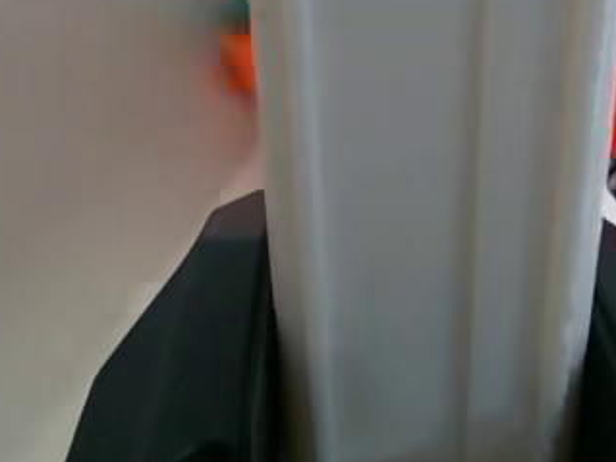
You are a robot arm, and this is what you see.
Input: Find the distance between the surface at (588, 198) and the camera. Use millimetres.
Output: 60 millimetres
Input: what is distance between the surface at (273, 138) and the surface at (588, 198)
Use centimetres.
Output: 2.6 centimetres
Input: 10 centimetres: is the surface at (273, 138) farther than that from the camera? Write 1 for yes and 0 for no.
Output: 0
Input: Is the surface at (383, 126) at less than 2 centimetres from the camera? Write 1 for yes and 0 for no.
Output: 0
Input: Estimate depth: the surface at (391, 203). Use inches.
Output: 2.4 inches
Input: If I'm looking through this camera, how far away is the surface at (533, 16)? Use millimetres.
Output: 57 millimetres
